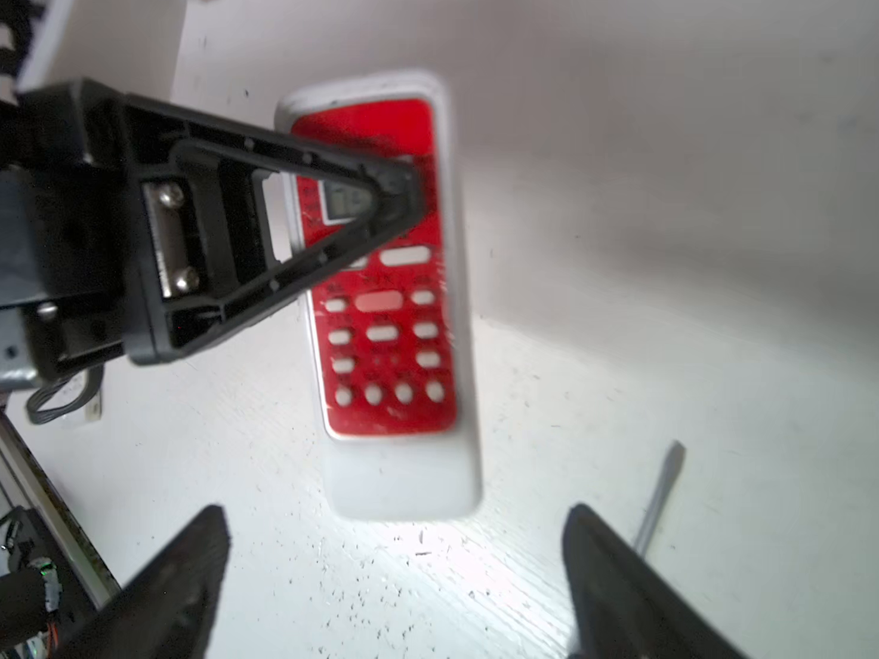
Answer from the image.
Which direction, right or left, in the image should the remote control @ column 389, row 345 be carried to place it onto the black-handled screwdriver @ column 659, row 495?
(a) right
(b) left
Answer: a
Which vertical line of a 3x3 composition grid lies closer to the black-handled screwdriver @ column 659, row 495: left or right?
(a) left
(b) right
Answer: b
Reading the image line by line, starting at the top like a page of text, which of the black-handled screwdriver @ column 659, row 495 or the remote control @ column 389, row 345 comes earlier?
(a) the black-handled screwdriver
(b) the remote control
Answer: b
